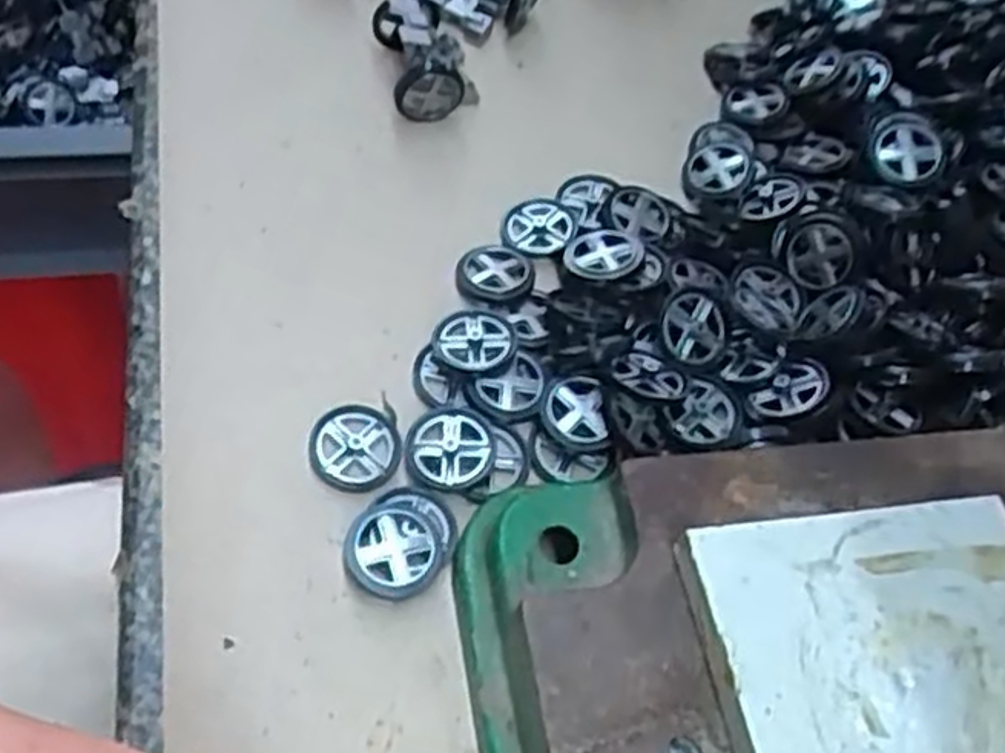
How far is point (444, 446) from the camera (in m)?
0.320
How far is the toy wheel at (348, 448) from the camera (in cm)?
32.1
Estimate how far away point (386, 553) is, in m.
0.296
